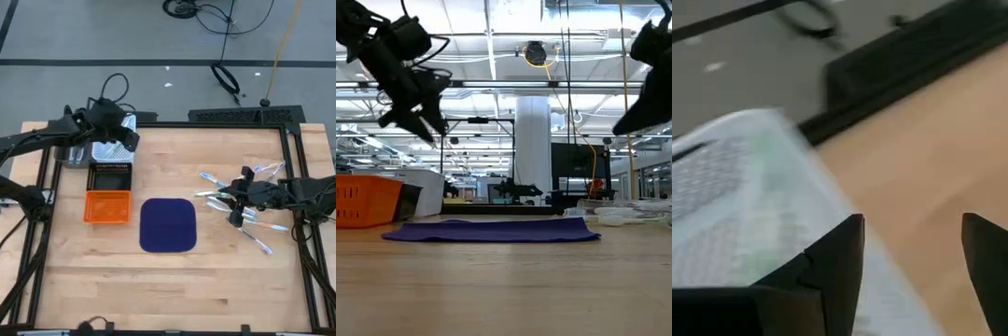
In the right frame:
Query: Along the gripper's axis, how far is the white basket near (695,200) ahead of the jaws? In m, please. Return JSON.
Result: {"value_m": 0.104}
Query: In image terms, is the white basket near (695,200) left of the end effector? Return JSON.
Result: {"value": true}
